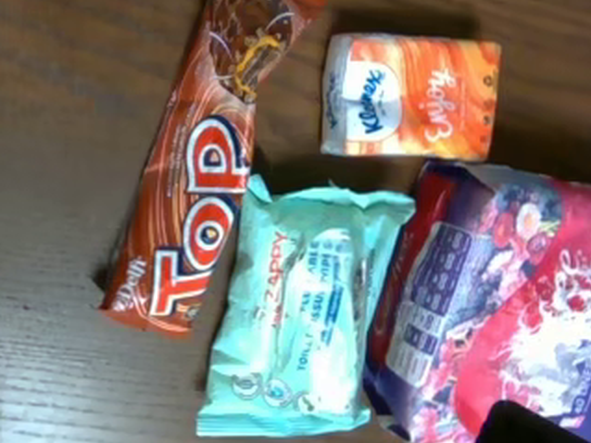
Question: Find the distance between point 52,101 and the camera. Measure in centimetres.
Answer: approx. 23.9 centimetres

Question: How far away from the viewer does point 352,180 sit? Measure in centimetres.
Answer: approx. 30.1 centimetres

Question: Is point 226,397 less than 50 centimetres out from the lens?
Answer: yep

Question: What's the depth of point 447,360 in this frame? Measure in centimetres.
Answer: approx. 27.4 centimetres

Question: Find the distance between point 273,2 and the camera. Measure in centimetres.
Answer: approx. 24.2 centimetres

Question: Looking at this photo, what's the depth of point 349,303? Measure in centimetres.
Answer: approx. 27.2 centimetres

